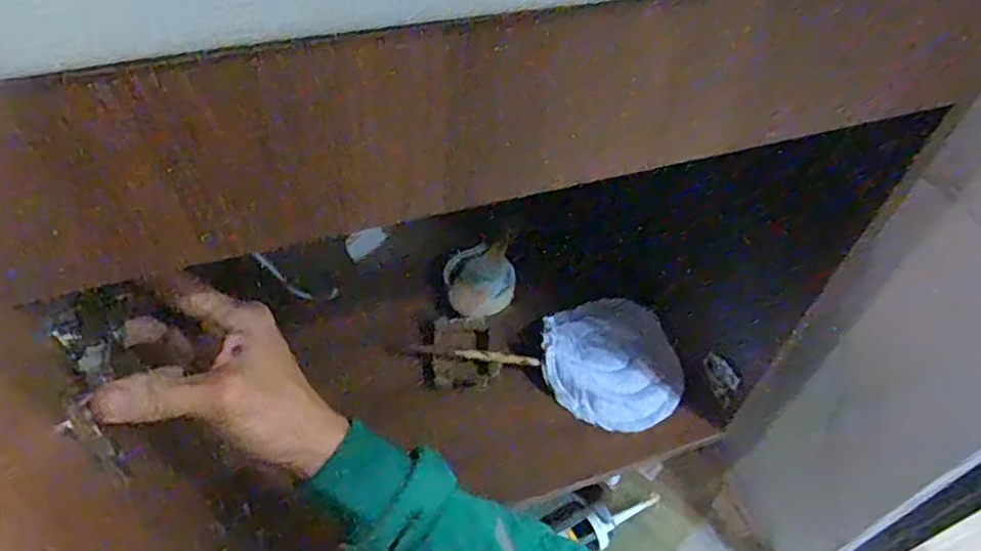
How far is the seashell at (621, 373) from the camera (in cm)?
74.1
